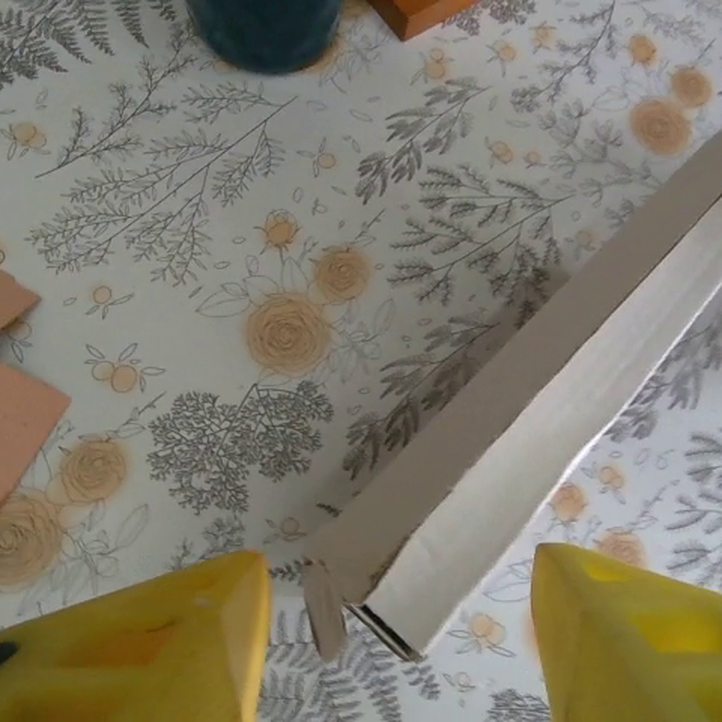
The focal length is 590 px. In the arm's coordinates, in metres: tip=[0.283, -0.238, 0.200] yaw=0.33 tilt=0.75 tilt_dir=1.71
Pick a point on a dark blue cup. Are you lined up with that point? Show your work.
Dark blue cup: at (262, 36)
Spot straight below the gripper: (370, 564)
Error right in the picture: about -0.040 m
Error up in the picture: about 0.245 m
Picture right, in the arm's axes = (cos(yaw), sin(yaw)) = (cos(0.33), sin(0.33)) = (0.946, 0.324)
Picture up, in the arm's axes = (-sin(yaw), cos(yaw)) = (-0.324, 0.946)
Move = error right * picture right + error up * picture up = -0.040 * (0.946, 0.324) + 0.245 * (-0.324, 0.946) = (-0.117, 0.219) m
New position = tip + move = (0.283, -0.238) + (-0.117, 0.219) = (0.166, -0.019) m
Distance to move = sqrt((-0.117)^2 + 0.219^2) = 0.248 m
Lined up (within 0.02 m)? 0.248 >= 0.02, so no
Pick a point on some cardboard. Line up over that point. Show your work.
Cardboard: at (433, 522)
Spot straight below the gripper: (370, 564)
Error right in the picture: about 0.017 m
Error up in the picture: about 0.009 m
Picture right, in the arm's axes = (cos(yaw), sin(yaw)) = (cos(0.33), sin(0.33)) = (0.946, 0.324)
Picture up, in the arm's axes = (-sin(yaw), cos(yaw)) = (-0.324, 0.946)
Move = error right * picture right + error up * picture up = 0.017 * (0.946, 0.324) + 0.009 * (-0.324, 0.946) = (0.013, 0.014) m
New position = tip + move = (0.283, -0.238) + (0.013, 0.014) = (0.296, -0.224) m
Distance to move = sqrt(0.013^2 + 0.014^2) = 0.019 m
Lined up to begin with (within 0.02 m)? 0.019 < 0.02, so yes
